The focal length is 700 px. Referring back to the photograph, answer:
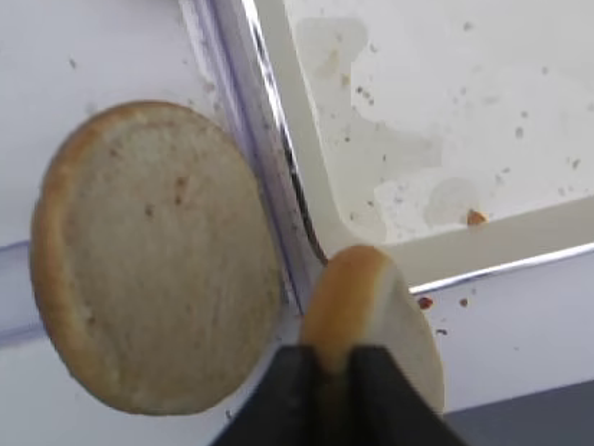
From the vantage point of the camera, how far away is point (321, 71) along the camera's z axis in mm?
233

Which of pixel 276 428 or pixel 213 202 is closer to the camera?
pixel 276 428

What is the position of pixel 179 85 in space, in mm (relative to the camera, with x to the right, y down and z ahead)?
(-39, -45, 236)

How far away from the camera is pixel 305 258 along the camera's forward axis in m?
0.251

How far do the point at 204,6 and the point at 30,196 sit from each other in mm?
88

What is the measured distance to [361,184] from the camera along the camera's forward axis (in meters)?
0.243

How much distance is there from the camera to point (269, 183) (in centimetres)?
24.4

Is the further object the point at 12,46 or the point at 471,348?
the point at 471,348

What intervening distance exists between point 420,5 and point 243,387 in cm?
15.0

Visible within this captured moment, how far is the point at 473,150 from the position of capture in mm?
239

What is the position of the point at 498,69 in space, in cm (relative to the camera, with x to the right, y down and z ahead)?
(6.7, -5.1, 23.2)

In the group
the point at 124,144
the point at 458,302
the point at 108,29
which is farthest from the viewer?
the point at 458,302

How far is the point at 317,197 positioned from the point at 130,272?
78mm

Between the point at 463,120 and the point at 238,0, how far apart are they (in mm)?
83

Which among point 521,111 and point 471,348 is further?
point 471,348

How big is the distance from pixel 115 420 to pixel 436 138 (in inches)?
6.22

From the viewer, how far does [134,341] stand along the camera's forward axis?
0.592 feet

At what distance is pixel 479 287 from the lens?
255mm

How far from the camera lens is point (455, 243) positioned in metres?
0.241

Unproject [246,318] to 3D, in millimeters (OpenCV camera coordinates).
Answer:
(-15, 30, 218)

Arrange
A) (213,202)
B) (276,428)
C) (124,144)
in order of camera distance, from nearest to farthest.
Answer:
(276,428) < (124,144) < (213,202)

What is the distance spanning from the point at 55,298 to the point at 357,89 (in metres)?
0.119

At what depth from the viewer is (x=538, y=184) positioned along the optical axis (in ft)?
0.792
